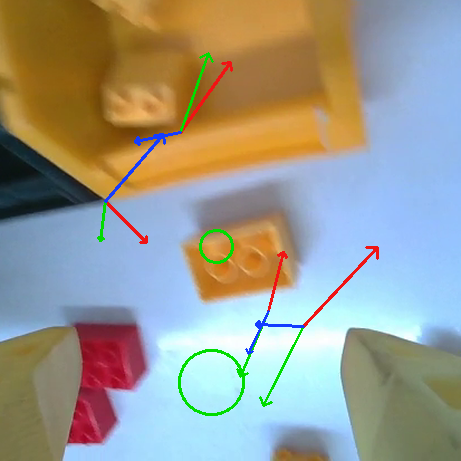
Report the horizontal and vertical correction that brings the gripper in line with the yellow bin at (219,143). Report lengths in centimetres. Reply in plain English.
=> 0.3 cm to the right and 1.1 cm up, then it's aligned.
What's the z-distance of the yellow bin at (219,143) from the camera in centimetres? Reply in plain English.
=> The depth is 17.6 cm.
